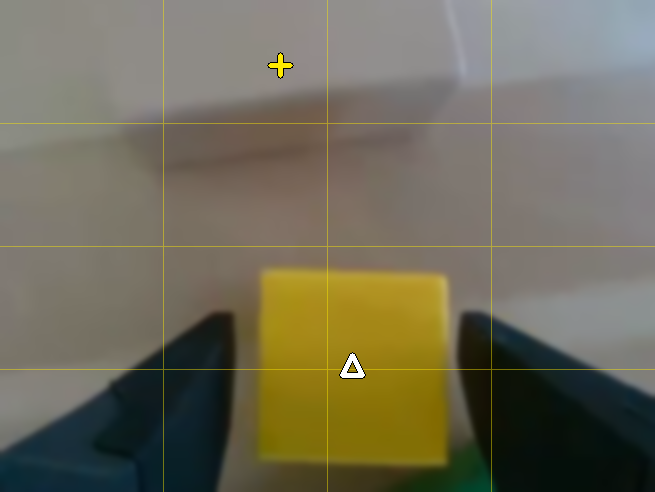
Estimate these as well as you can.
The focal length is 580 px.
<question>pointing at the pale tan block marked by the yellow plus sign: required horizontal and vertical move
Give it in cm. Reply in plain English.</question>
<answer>Go 1.1 cm to the left and 4.9 cm up.</answer>
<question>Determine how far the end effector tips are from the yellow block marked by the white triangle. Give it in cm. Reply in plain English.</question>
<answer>The gap is 1.6 cm.</answer>
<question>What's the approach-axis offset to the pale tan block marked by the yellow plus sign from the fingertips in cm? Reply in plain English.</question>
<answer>0.9 cm more.</answer>
